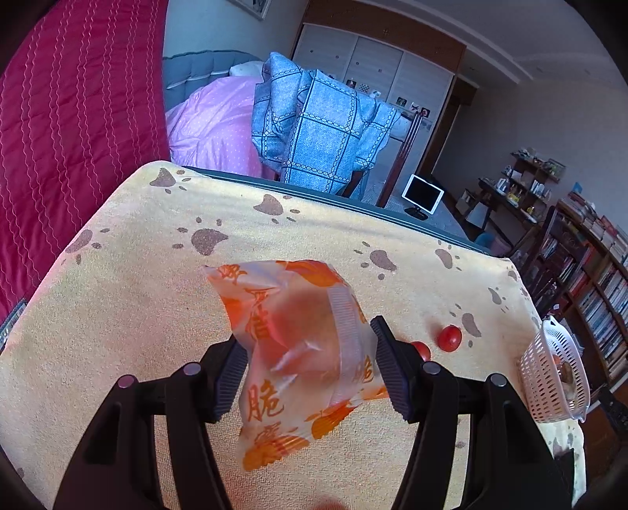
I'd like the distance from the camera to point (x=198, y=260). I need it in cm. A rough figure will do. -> 23 centimeters
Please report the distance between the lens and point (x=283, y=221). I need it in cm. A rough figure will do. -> 32 centimeters
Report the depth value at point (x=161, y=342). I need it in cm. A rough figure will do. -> 16 centimeters
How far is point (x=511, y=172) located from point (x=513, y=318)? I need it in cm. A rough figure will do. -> 309 centimeters
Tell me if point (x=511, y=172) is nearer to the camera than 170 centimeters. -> no
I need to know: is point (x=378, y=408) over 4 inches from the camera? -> yes
